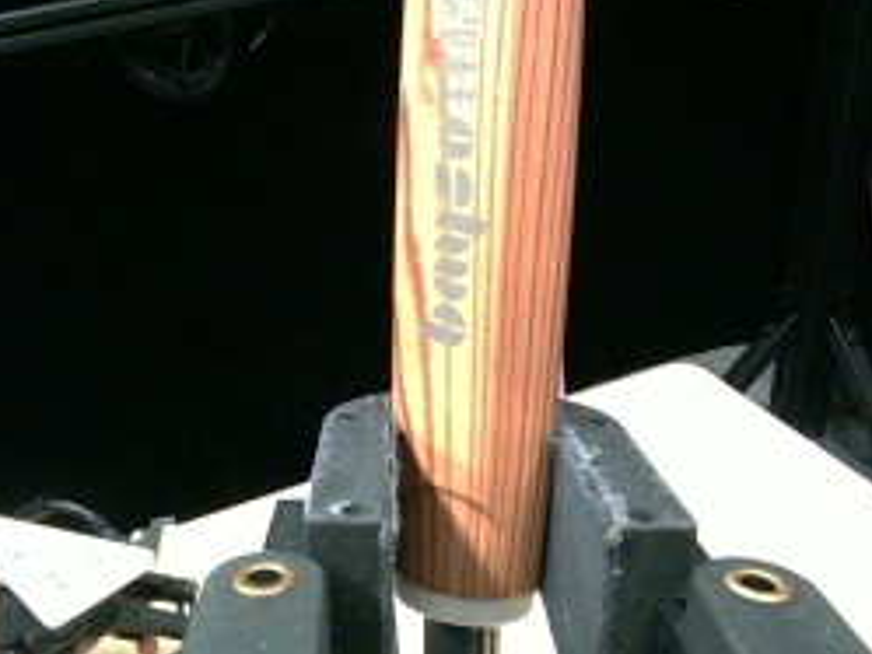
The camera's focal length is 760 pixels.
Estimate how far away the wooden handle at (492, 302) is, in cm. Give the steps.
Actual size ≈ 2.0 cm
Endpoints: (393, 298), (564, 306)
Size in pixels = √((564 - 393)² + (306 - 298)²) = 171 px
Depth = focal length · actual size / size in pixels = 760 · 2.0 / 171 = 8.9 cm
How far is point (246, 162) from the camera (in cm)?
109.5
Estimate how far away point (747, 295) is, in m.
1.523
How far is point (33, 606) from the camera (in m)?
0.353
